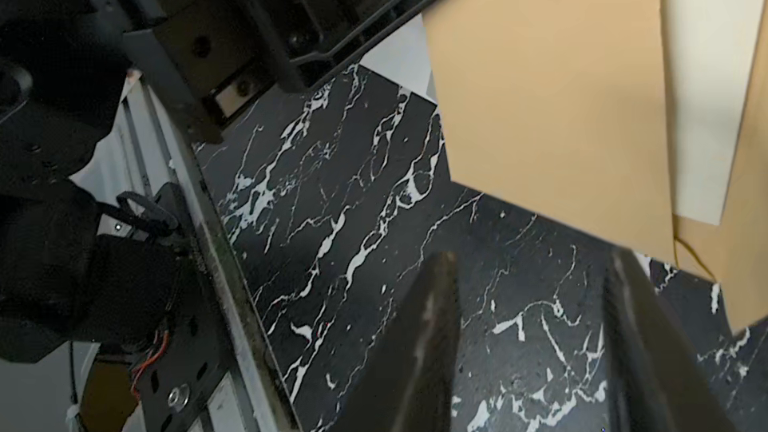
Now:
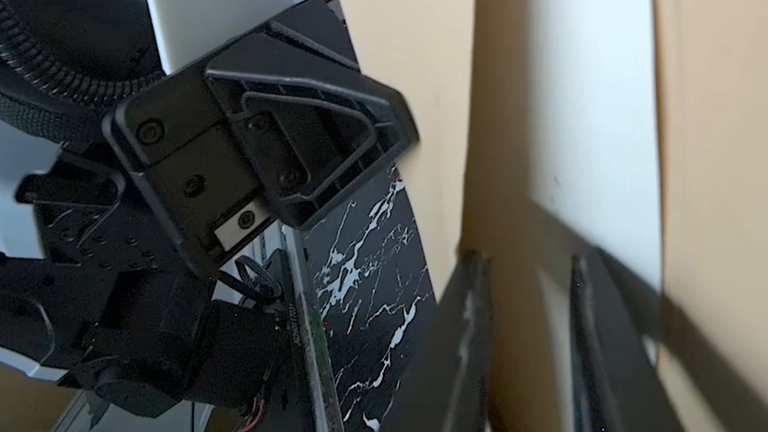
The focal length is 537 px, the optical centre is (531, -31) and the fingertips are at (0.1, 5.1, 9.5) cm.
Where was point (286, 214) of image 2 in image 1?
[292, 78]
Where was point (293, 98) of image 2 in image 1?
out of view
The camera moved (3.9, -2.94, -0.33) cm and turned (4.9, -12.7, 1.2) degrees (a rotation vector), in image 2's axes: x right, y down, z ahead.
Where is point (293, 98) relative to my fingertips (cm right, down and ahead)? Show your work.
In image 1: out of view, so can't triangulate
Depth ≈ 15.7 cm
Right of the camera ≈ -7.0 cm
Down from the camera ≈ 3.5 cm
Offset = (right, down, depth) − fingertips = (-7.0, 3.5, 15.7) − (0.1, 5.1, 9.5) = (-7.1, -1.6, 6.2) cm
Between the fingers? no
